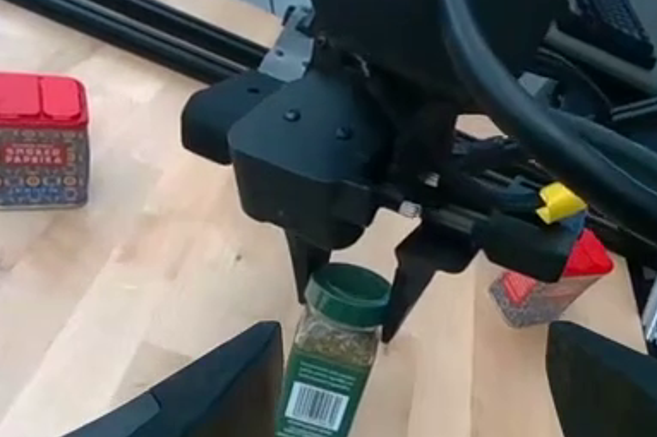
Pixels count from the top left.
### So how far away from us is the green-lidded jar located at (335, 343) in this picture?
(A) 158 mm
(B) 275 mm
B

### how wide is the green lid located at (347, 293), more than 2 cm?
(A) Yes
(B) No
A

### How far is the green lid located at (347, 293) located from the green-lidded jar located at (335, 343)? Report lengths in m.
0.026 m

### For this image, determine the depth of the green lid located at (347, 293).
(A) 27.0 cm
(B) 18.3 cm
A

